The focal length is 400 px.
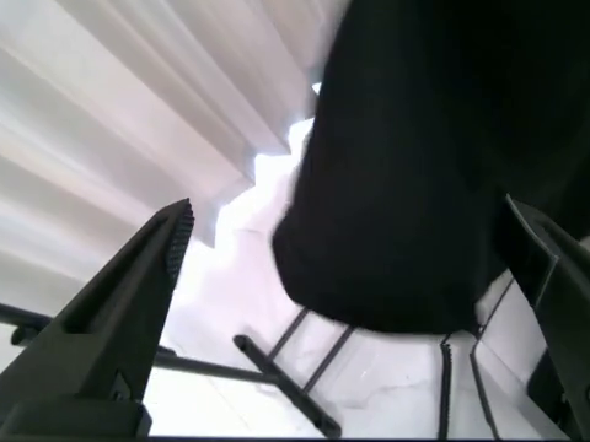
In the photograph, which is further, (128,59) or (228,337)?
(228,337)

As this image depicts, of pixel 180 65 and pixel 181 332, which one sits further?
pixel 181 332

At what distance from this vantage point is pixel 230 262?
4.293 ft

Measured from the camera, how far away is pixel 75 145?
960 millimetres

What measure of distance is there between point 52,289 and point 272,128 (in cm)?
79.2

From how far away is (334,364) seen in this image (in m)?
1.029

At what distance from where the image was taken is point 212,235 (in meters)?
1.355

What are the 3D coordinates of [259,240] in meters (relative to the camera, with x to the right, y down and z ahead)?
(-0.112, 0.062, 1.299)

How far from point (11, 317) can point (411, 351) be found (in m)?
0.821

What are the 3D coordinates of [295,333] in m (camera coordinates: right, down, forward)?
(0.003, 0.314, 1.114)

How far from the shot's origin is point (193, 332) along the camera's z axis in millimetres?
1253

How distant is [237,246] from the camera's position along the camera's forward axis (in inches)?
52.10

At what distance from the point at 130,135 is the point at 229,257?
1.578 ft

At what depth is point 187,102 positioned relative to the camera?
3.650 ft

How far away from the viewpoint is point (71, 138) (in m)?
0.949

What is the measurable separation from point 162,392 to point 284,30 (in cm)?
114.7

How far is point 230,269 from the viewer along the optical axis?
1.295m

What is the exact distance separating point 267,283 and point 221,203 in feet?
1.094

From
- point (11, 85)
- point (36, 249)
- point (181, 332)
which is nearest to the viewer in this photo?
point (11, 85)

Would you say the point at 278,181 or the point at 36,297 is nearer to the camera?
the point at 36,297

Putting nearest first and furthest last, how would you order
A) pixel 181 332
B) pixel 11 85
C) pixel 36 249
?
pixel 11 85 < pixel 36 249 < pixel 181 332

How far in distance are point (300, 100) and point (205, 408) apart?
100.7 cm

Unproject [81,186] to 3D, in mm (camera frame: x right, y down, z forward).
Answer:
(-538, -89, 1028)
